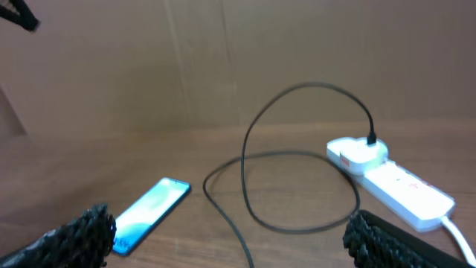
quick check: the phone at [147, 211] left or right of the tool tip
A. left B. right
A
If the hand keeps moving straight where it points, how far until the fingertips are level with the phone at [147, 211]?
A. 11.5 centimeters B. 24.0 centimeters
B
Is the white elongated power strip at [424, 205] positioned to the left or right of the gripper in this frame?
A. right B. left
A
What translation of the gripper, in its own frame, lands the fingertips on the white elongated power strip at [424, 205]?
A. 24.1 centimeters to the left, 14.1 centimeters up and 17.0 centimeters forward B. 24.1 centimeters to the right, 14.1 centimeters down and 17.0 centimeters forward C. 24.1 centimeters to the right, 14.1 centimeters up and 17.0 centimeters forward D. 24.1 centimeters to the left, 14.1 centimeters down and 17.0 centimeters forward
B
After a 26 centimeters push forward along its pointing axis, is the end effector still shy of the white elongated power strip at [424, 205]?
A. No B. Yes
A
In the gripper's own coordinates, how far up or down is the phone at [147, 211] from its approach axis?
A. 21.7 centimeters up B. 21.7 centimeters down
B
